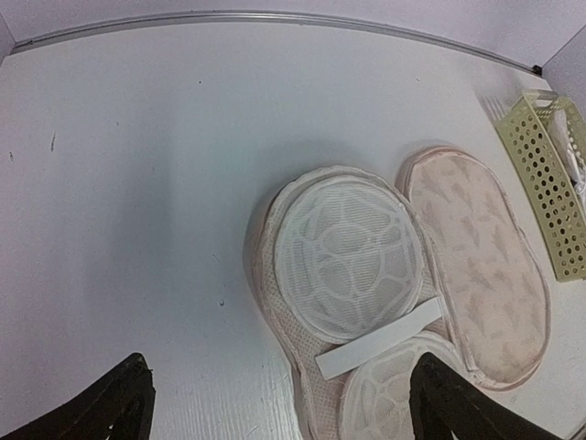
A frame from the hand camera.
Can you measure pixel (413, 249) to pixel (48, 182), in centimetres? Straight line: 37.9 centimetres.
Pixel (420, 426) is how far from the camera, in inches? Roughly 3.2 inches.
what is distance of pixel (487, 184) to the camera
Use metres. 0.356 metres.
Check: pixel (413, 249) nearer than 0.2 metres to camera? no
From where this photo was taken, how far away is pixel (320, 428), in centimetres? 23.0 centimetres or so.
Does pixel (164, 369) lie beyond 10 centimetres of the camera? yes
